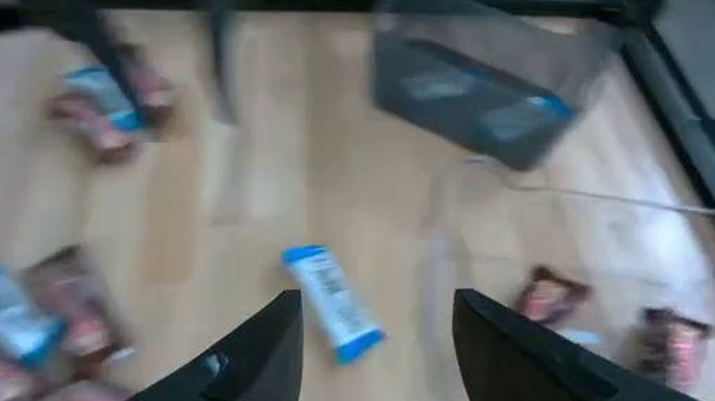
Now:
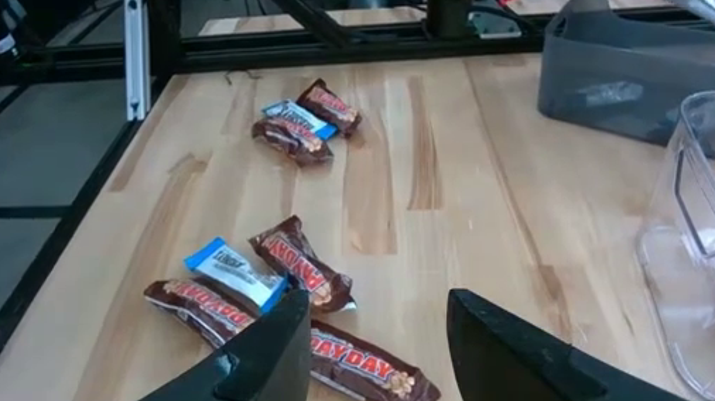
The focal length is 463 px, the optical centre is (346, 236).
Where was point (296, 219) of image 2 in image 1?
[77, 248]
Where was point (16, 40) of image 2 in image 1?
out of view
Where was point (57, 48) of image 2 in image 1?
out of view
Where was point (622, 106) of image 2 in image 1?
[443, 109]
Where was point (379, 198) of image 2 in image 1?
[182, 209]
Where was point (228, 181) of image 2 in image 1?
[14, 180]
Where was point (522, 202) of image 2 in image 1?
[327, 218]
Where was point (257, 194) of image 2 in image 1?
[47, 200]
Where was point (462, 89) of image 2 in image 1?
[299, 61]
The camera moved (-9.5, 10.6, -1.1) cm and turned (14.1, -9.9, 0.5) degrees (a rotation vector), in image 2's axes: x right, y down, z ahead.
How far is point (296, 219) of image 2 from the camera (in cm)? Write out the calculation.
In image 1: (77, 248)
Lens distortion: small
Corrected for the turn = (77, 248) rotated by (-14.1, 9.9, -0.5) degrees = (168, 362)
Disparity in y = 362 - 219 = 143 px
Pixels from centre = 362 - 236 = 126 px
Depth = (focal length * move down - pixels from centre * move ahead) / disparity = (463 * 10.6 - 126 * (-1.1)) / 143 = (4907.8 - (-138.6)) / 143 = 5046.4 / 143 = 35.3 cm
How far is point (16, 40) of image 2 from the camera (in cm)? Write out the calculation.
In image 1: out of view, so can't triangulate
Depth by eye ~ 61.6 cm
